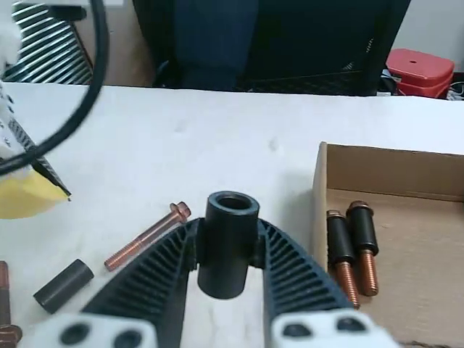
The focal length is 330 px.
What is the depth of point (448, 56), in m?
2.021
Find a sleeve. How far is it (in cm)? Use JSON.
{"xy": [230, 247], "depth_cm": 12.5}
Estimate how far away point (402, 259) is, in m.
0.256
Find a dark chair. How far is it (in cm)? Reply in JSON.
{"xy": [218, 43], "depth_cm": 52.3}
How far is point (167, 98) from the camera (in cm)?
48.6
